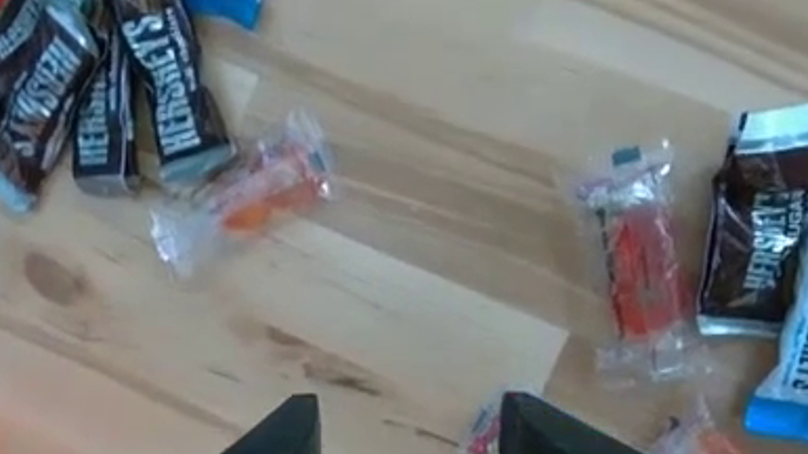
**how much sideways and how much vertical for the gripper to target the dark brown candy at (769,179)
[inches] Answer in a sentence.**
In the wrist camera view, aligning the jaws with the dark brown candy at (769,179) takes a move of 4.7 inches to the right and 0.7 inches up.

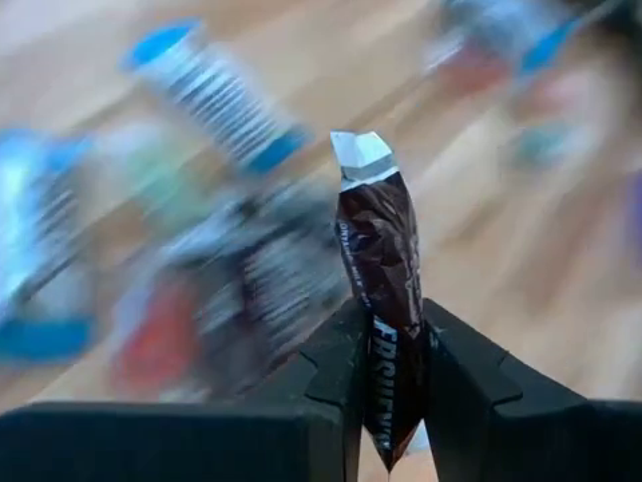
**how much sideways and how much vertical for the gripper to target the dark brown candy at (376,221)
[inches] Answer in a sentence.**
In the wrist camera view, aligning the jaws with the dark brown candy takes a move of 0.2 inches to the left and 1.2 inches up.

